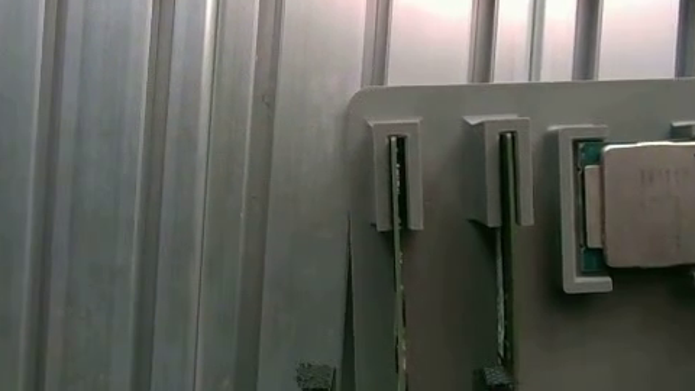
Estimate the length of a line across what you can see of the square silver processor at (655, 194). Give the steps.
Actual span ≈ 4.3 cm
Opposite edges: (655, 142), (657, 266)
Span in pixels = √((657 − 655)² + (266 − 142)²) = 124 px
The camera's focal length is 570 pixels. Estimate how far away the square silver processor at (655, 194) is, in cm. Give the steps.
Depth = focal length × actual span / span in pixels = 570 × 4.3 / 124 = 19.8 cm
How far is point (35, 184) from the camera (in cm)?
20.5
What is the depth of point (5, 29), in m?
0.205
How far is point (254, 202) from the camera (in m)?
0.209
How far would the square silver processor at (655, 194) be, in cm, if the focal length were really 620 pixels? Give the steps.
Depth = focal length × actual span / span in pixels = 620 × 4.3 / 124 = 21.5 cm
